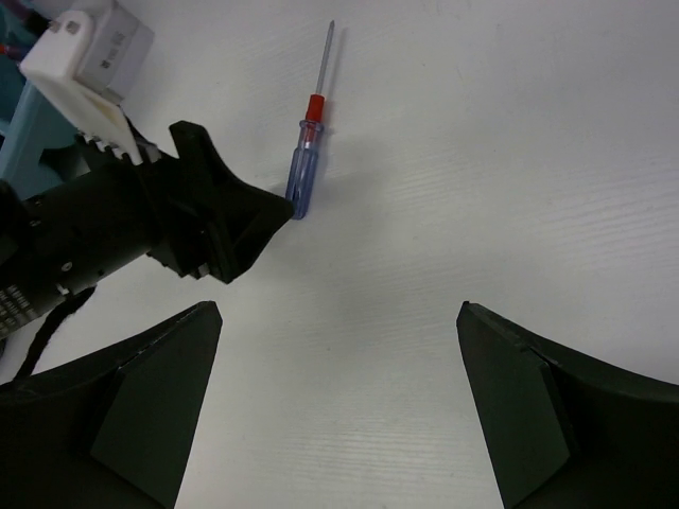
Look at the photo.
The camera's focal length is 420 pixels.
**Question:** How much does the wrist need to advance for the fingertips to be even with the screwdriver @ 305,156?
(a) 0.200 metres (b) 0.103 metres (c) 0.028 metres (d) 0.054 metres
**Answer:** (a) 0.200 metres

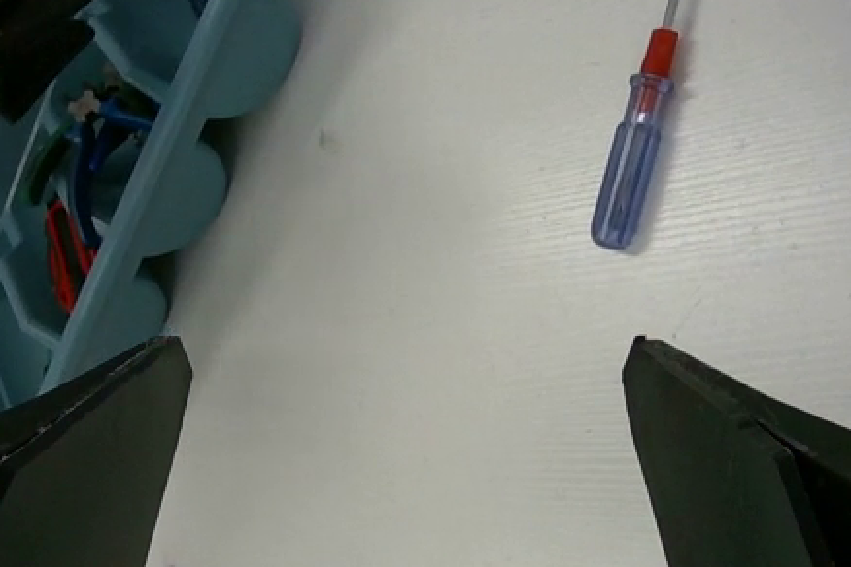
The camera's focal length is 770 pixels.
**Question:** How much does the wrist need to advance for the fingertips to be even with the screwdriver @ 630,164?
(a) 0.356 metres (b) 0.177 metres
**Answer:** (b) 0.177 metres

